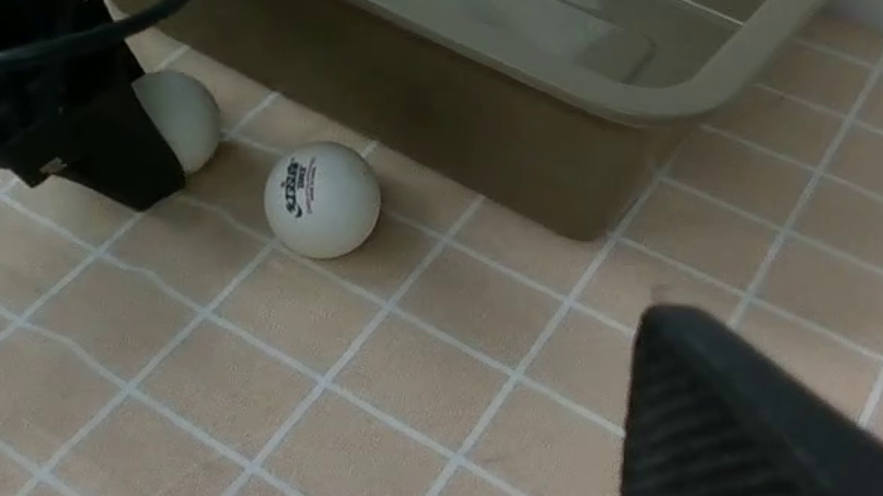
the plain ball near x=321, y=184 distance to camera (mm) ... 455
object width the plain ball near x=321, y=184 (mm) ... 39
